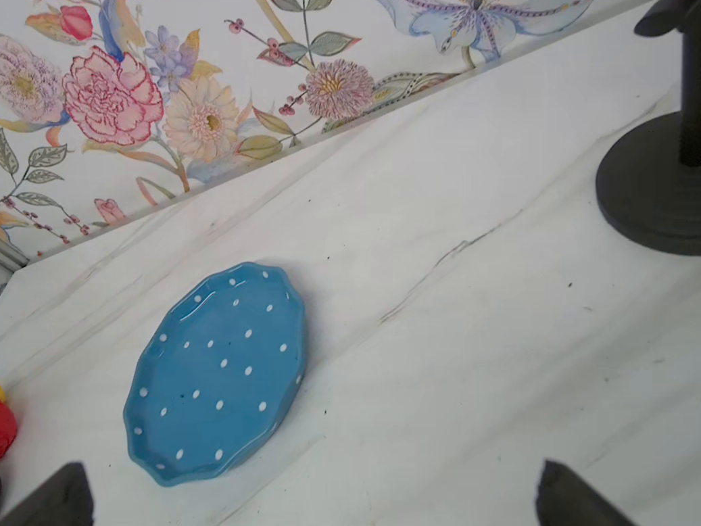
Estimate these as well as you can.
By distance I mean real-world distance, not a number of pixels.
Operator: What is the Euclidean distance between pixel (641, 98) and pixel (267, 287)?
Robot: about 356mm
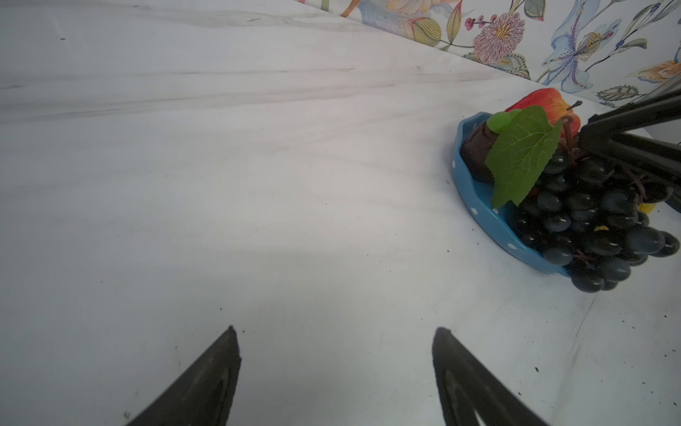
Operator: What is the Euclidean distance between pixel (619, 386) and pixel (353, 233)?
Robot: about 247mm
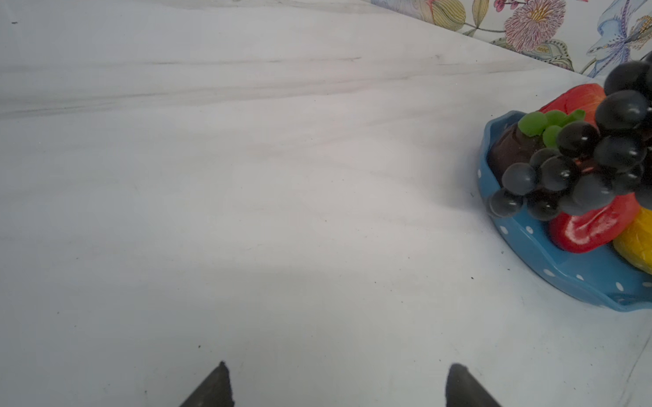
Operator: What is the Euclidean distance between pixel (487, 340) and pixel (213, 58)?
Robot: about 291mm
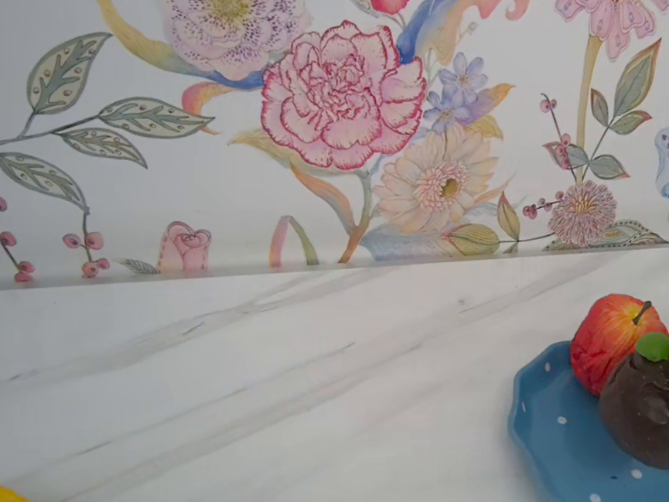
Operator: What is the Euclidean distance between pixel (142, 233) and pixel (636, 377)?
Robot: about 484mm
